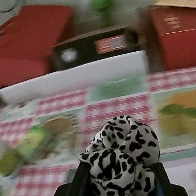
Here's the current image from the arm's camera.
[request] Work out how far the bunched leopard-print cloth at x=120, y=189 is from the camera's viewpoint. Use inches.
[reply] Approximately 3.7 inches.
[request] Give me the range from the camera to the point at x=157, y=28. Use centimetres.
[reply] Approximately 45.6 centimetres.
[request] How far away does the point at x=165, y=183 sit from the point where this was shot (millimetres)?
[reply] Approximately 91 millimetres.
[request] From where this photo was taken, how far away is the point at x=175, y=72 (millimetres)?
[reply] Approximately 373 millimetres.
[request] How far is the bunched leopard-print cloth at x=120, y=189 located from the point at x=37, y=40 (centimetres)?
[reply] Approximately 48.4 centimetres.
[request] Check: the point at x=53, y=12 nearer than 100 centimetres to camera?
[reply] Yes.
